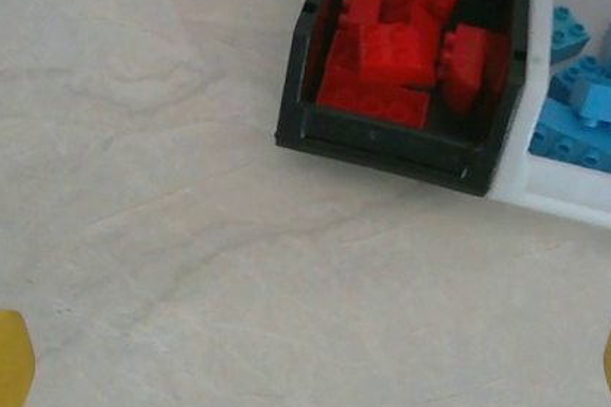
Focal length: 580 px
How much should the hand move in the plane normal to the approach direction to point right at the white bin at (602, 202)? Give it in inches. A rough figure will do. It's 6 in to the right and 4 in down in the gripper's frame.
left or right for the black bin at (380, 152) right
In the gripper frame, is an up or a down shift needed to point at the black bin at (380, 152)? In the gripper's own frame, the vertical direction toward the black bin at (380, 152) is down.
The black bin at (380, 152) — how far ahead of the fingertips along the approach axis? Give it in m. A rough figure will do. I'd say 0.21 m.
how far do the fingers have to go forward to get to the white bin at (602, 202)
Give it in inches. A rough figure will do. I'd say 7 in.
